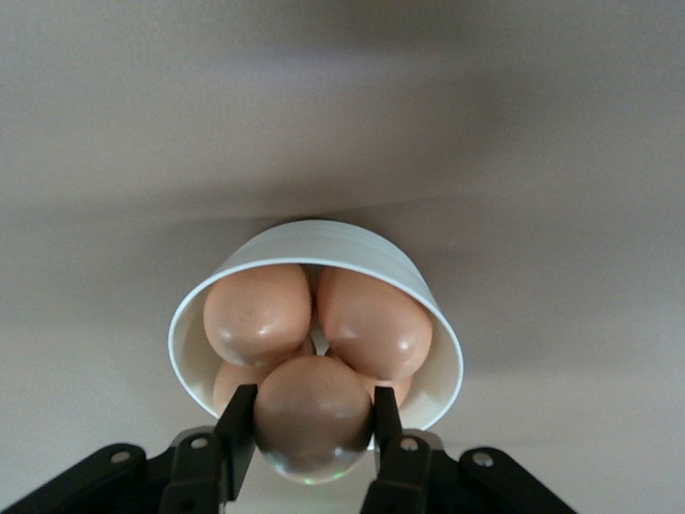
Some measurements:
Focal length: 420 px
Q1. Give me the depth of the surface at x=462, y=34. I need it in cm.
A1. About 13.5 centimeters.

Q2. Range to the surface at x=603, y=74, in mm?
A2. About 139 millimeters.

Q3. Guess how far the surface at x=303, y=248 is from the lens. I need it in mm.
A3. About 145 millimeters.

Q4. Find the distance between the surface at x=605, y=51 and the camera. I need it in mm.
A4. About 135 millimeters.

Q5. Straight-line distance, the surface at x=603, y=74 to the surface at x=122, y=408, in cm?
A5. About 32.0 centimeters.

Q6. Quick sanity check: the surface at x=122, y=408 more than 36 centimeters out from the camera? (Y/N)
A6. N.

